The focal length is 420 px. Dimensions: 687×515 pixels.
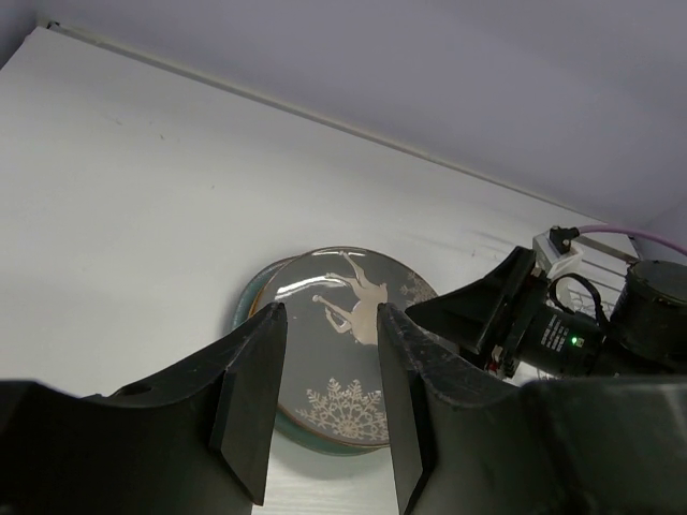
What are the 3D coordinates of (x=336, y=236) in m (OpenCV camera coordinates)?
(-0.013, -0.035, 0.541)

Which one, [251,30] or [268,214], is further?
[251,30]

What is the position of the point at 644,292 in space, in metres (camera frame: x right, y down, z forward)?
(0.200, 0.019, 0.279)

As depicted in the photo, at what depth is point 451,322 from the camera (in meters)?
0.35

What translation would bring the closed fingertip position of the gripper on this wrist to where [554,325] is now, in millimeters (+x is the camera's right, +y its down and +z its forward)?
(164, 31, 169)

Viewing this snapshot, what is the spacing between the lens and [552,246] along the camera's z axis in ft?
1.33

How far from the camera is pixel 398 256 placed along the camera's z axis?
56.8 centimetres

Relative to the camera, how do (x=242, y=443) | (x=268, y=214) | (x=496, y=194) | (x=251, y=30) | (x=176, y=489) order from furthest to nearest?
(x=496, y=194), (x=251, y=30), (x=268, y=214), (x=242, y=443), (x=176, y=489)

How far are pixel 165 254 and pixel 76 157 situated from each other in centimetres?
15.2

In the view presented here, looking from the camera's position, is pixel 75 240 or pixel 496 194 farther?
pixel 496 194

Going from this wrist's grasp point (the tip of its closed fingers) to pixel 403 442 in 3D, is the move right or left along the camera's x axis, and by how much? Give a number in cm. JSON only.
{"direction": "right", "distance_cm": 1.7}

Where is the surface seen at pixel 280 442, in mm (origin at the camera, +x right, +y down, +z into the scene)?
(-59, 161, 375)

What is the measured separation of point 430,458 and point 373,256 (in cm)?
42.1

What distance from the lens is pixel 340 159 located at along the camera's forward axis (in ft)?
2.08

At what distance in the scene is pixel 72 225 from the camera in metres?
0.40

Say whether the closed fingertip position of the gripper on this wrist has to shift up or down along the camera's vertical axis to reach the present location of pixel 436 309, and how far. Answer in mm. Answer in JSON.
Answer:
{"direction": "down", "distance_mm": 23}

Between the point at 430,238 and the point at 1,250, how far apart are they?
1.630ft

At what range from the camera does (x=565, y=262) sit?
15.61 inches

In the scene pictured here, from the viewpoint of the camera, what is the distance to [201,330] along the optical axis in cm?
39.9

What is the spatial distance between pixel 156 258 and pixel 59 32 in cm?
38.1

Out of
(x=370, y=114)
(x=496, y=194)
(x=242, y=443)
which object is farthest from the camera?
(x=496, y=194)

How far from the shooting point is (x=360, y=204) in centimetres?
59.5

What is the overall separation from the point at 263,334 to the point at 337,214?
46.3cm

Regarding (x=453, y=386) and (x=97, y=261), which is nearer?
(x=453, y=386)

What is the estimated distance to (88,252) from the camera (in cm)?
39.6

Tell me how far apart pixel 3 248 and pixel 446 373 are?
0.43 metres

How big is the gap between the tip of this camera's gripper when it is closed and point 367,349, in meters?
0.29
